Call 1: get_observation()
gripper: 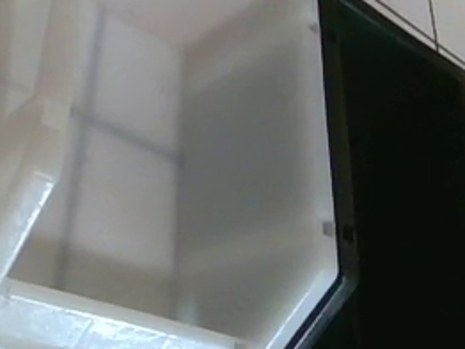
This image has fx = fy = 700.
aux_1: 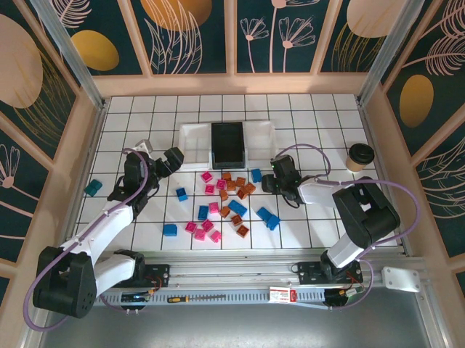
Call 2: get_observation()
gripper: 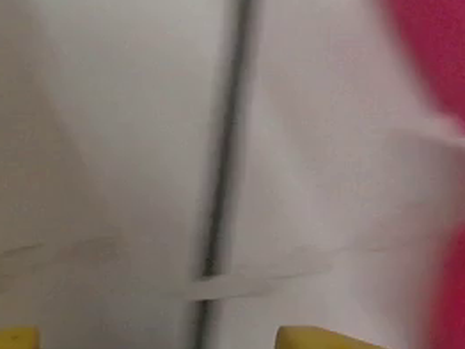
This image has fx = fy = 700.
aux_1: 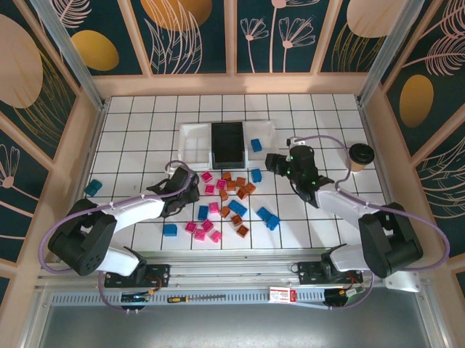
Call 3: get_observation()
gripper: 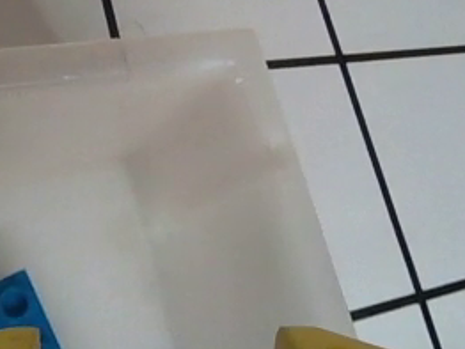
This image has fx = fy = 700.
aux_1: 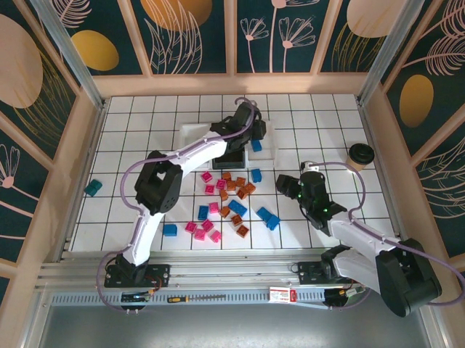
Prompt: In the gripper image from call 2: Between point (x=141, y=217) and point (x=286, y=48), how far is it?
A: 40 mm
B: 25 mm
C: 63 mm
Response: A

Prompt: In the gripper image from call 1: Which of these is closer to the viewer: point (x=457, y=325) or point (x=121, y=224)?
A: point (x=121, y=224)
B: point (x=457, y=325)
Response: A

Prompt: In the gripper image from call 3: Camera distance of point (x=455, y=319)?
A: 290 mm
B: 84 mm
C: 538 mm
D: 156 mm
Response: A

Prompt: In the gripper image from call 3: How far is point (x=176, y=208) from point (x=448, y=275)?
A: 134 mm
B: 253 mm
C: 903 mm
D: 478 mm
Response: A

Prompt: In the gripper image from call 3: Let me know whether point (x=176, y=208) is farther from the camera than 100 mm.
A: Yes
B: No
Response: A

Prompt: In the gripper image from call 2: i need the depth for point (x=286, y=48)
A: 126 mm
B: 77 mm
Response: A

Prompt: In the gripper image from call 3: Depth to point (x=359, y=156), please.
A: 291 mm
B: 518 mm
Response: A

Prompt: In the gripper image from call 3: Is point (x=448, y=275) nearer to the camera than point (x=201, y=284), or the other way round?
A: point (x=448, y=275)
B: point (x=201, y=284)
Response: B

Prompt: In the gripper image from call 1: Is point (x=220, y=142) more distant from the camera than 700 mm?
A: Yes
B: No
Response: B

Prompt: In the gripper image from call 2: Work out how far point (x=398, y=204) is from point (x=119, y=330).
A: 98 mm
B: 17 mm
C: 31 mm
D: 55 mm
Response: D

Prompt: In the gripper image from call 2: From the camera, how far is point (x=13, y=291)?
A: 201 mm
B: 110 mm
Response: B

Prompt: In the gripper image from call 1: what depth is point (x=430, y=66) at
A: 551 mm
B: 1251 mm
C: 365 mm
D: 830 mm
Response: C

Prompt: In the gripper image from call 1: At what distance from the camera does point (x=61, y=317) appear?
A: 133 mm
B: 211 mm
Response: B

